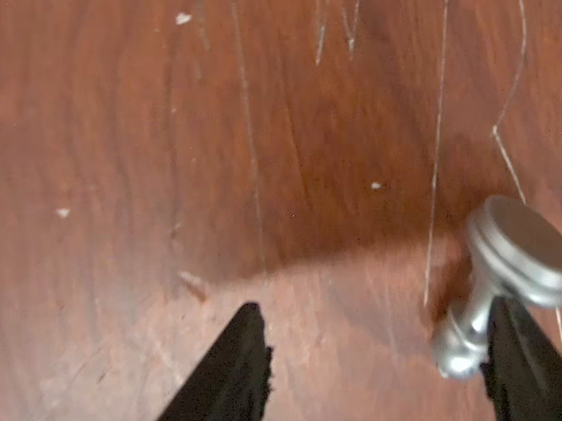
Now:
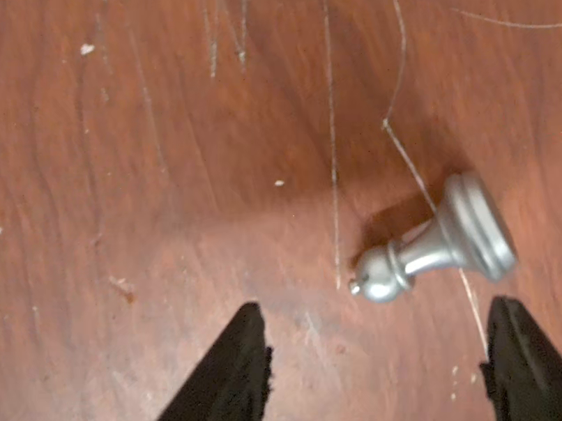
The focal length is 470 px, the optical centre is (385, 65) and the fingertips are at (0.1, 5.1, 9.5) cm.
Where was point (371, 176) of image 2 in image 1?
[473, 186]
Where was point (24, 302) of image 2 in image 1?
[86, 293]
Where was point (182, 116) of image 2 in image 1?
[279, 103]
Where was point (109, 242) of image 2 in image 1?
[185, 235]
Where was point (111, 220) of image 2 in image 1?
[190, 211]
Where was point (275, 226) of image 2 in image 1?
[366, 232]
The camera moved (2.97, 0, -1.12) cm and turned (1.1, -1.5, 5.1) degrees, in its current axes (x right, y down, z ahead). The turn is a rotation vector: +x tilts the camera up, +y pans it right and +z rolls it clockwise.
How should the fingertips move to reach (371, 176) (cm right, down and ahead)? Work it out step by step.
Same point in image 1: (473, 186)
Lens distortion: small
Without the rotation = (473, 186) rotated by (-1.1, 1.5, -5.1) degrees = (497, 187)
Shift in x = 497 - 371 = 126 px
Pixels from centre = 497 - 385 = 112 px
Depth = (focal length × move right - pixels from centre × move ahead) / shift = (470 × 2.97 - 112 × (-1.12)) / 126 = (1395.9 - (-125.44)) / 126 = 1521.34 / 126 = 12.1 cm
Right of the camera ≈ -0.4 cm
Down from the camera ≈ 2.7 cm
Offset = (right, down, depth) - fingertips = (-0.4, 2.7, 12.1) - (0.1, 5.1, 9.5) = (-0.5, -2.4, 2.6) cm
Between the fingers? no
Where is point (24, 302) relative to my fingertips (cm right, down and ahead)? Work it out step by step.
Same point in image 1: (86, 293)
Lens distortion: small
Without the rotation = (86, 293) rotated by (-1.1, 1.5, -5.1) degrees = (122, 326)
Shift in x = 122 - 24 = 98 px
Pixels from centre = 122 - 385 = -263 px
Depth = (focal length × move right - pixels from centre × move ahead) / shift = (470 × 2.97 - (-263) × (-1.12)) / 98 = (1395.9 - 294.56) / 98 = 1101.34 / 98 = 11.2 cm
Right of the camera ≈ -8.6 cm
Down from the camera ≈ 5.3 cm
Offset = (right, down, depth) - fingertips = (-8.6, 5.3, 11.2) - (0.1, 5.1, 9.5) = (-8.7, 0.2, 1.7) cm
Between the fingers? no
